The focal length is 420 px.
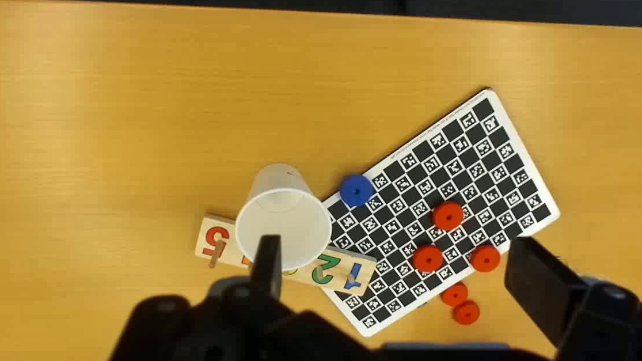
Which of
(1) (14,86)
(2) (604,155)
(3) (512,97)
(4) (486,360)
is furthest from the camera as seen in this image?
(2) (604,155)

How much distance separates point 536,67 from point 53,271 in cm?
60.6

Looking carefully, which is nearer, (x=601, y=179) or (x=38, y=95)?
(x=38, y=95)

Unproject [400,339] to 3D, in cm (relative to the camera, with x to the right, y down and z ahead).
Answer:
(11.4, 22.9, 60.0)

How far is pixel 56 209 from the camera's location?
470 millimetres

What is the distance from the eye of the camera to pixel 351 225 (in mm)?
511

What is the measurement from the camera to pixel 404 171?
495 mm

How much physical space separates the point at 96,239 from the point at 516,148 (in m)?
0.503

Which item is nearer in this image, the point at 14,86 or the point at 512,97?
the point at 14,86

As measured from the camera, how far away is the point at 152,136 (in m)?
0.454

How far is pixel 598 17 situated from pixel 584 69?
118.2cm

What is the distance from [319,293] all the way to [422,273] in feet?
0.446

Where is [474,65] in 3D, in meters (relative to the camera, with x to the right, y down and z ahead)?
(0.167, -0.125, 0.467)

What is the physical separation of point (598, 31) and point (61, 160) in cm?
60.0

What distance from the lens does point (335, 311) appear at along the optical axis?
56.6 cm

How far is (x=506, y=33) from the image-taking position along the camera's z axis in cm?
45.9

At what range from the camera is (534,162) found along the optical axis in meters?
0.521

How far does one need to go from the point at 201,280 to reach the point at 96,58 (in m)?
0.278

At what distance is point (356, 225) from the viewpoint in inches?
20.15

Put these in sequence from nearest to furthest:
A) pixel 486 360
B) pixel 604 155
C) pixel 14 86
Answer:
pixel 486 360
pixel 14 86
pixel 604 155

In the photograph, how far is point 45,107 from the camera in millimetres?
431

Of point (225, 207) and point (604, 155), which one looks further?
point (604, 155)

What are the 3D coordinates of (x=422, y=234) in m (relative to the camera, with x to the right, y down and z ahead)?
(0.126, 0.067, 0.524)
